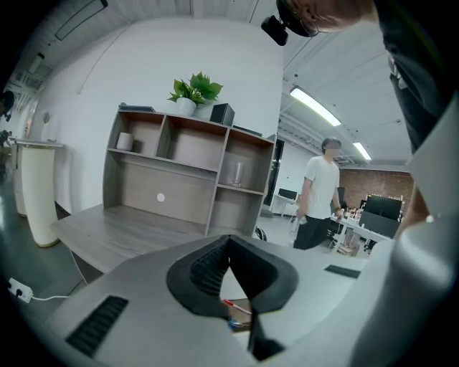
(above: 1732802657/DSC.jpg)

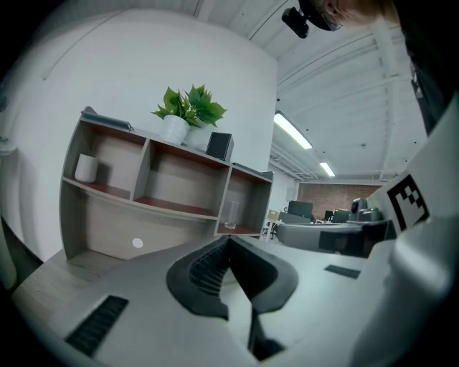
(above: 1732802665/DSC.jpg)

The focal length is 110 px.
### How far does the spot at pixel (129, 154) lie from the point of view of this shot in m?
The distance between the camera and the spot at pixel (129, 154) comes out to 0.35m.

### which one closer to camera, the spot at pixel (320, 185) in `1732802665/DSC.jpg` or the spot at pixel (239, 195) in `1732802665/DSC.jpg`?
Out of the spot at pixel (320, 185) in `1732802665/DSC.jpg` and the spot at pixel (239, 195) in `1732802665/DSC.jpg`, closest to the camera is the spot at pixel (239, 195) in `1732802665/DSC.jpg`.

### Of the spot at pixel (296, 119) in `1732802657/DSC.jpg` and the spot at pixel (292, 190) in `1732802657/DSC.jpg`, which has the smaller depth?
The spot at pixel (296, 119) in `1732802657/DSC.jpg` and the spot at pixel (292, 190) in `1732802657/DSC.jpg` differ in depth, and the closer of them is the spot at pixel (296, 119) in `1732802657/DSC.jpg`.

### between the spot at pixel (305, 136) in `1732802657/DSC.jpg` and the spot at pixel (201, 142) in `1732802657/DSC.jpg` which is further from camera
Of the spot at pixel (305, 136) in `1732802657/DSC.jpg` and the spot at pixel (201, 142) in `1732802657/DSC.jpg`, the camera is farther from the spot at pixel (305, 136) in `1732802657/DSC.jpg`.

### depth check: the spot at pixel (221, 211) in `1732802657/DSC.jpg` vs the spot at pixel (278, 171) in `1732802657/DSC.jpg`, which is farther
Measured from the camera, the farther of the spot at pixel (221, 211) in `1732802657/DSC.jpg` and the spot at pixel (278, 171) in `1732802657/DSC.jpg` is the spot at pixel (278, 171) in `1732802657/DSC.jpg`.

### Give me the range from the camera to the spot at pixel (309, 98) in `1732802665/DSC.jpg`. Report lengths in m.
The spot at pixel (309, 98) in `1732802665/DSC.jpg` sits 1.24m from the camera.

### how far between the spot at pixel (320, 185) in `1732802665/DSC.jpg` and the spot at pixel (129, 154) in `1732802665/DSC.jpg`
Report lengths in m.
A straight line from the spot at pixel (320, 185) in `1732802665/DSC.jpg` to the spot at pixel (129, 154) in `1732802665/DSC.jpg` would be 5.91m long.

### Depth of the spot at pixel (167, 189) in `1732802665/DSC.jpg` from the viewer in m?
Looking through the camera, the spot at pixel (167, 189) in `1732802665/DSC.jpg` is about 0.43m away.

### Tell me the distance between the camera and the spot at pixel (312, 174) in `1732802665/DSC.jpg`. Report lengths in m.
In camera coordinates, the spot at pixel (312, 174) in `1732802665/DSC.jpg` has a depth of 3.82m.

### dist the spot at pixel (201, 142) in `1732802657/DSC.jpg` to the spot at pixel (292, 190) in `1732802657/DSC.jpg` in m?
The segment joining the spot at pixel (201, 142) in `1732802657/DSC.jpg` and the spot at pixel (292, 190) in `1732802657/DSC.jpg` has a length of 3.91m.

